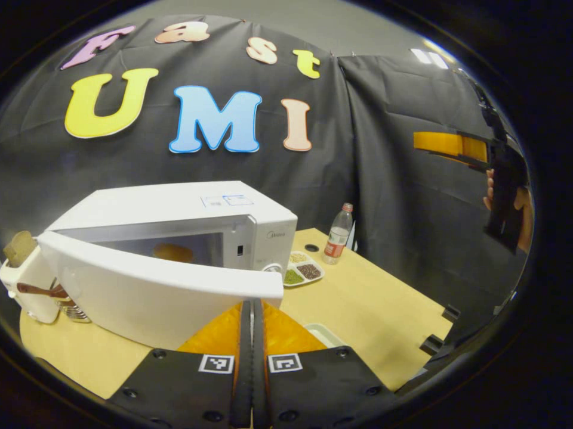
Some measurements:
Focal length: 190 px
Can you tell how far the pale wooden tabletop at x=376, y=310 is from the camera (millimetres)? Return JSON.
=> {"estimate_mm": 430}
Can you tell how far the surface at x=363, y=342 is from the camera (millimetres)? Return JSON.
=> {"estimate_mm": 320}
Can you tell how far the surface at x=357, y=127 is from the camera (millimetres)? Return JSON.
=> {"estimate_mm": 952}
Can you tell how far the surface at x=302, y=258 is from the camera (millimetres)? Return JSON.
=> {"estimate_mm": 641}
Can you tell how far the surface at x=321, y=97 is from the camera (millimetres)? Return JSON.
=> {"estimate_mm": 897}
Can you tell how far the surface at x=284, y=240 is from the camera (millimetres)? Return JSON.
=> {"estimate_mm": 327}
